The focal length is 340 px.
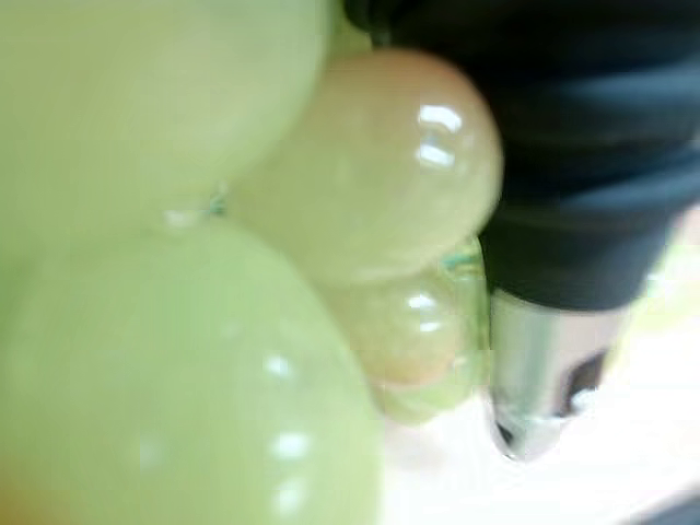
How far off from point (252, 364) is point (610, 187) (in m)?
0.066

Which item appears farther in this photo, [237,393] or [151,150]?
[151,150]

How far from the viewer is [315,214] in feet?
0.265

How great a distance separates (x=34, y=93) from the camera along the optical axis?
33 mm

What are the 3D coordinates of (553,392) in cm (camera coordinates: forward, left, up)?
(6.6, -3.8, -2.1)

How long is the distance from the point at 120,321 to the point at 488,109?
0.078m

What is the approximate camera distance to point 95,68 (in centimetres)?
4.8

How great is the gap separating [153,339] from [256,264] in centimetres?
3.6

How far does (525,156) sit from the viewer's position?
0.214 ft

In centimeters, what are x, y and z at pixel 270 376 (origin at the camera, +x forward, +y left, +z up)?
(4.6, 1.2, -1.3)

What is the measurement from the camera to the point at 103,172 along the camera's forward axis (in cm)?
7.1

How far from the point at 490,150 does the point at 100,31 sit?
0.247 feet

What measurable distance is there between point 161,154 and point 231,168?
0.014 m

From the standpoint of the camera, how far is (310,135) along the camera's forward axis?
5.2cm

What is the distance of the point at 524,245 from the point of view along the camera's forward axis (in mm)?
68

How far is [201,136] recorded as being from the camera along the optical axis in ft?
0.218

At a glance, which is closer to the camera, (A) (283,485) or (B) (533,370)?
(A) (283,485)

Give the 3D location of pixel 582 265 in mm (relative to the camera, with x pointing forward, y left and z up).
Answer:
(64, -42, 3)

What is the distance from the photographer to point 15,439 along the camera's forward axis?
38 millimetres

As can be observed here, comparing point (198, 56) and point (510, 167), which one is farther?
point (510, 167)

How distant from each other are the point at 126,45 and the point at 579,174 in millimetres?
85
